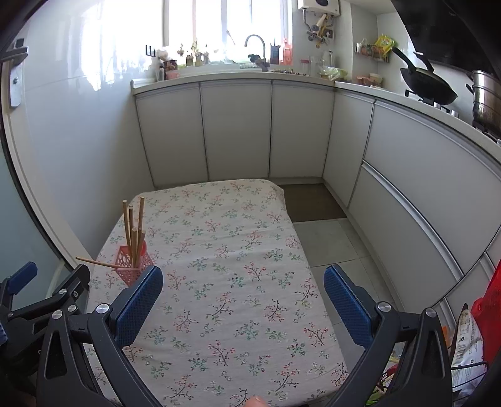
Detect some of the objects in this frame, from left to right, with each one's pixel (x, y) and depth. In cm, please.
- pink plastic basket: [129, 274]; 35.8 cm
- wooden chopstick: [142, 233]; 28.8 cm
- pink bottle: [287, 58]; 120.3 cm
- brown floor mat: [304, 202]; 121.6 cm

